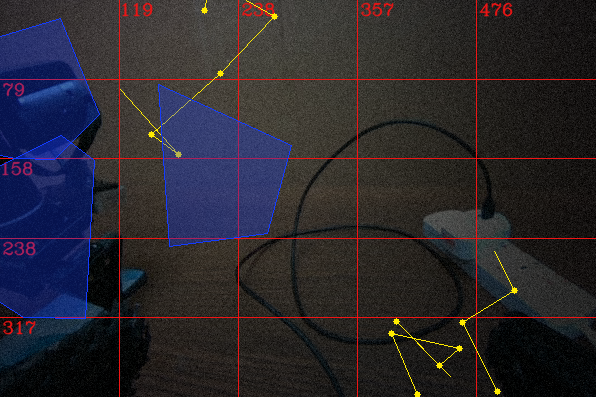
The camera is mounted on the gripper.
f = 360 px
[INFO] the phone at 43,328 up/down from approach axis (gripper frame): 7.6 inches down.
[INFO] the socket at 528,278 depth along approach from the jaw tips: 8.3 inches.
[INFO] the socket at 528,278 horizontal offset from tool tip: 7.6 inches to the right.
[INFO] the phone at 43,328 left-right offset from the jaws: 11.1 inches to the left.
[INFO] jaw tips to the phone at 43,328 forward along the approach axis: 7.6 inches.
